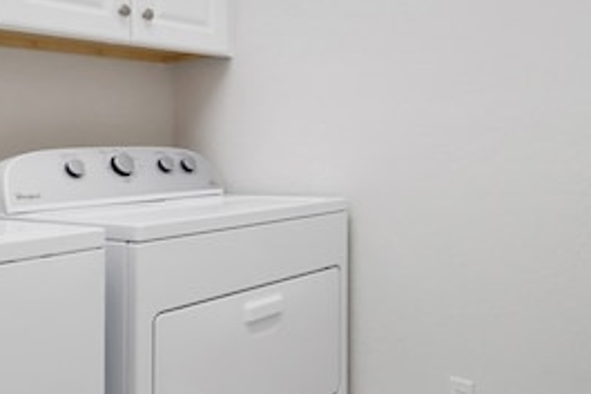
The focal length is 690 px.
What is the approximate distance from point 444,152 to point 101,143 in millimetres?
1150

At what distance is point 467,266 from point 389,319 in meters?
0.31

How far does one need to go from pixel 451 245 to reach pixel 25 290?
1.04 meters

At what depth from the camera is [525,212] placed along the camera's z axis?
5.54 feet

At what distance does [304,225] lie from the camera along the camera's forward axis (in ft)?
6.11

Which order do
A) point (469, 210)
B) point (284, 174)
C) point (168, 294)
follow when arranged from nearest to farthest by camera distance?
point (168, 294)
point (469, 210)
point (284, 174)

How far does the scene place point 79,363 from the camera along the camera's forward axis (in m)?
1.39

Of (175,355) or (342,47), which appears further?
(342,47)

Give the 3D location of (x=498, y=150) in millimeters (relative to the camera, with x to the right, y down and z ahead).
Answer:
(530, -122, 1721)

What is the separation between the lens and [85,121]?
2.31m

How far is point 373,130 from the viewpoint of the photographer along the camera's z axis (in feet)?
6.45

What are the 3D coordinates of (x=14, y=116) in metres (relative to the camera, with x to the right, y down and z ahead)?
(-0.80, -0.24, 2.14)

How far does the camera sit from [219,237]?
1615 millimetres

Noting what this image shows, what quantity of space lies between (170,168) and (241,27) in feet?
1.68

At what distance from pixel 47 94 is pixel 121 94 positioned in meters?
0.25

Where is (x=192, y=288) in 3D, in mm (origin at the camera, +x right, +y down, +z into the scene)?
(-213, 197, 1560)

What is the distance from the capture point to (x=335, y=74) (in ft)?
6.71

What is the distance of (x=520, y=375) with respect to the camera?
5.65 feet

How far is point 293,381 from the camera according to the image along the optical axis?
6.05 ft

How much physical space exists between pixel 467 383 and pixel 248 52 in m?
1.23

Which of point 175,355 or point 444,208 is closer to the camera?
point 175,355

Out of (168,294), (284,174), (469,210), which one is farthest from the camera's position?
(284,174)

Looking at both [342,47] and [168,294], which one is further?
[342,47]
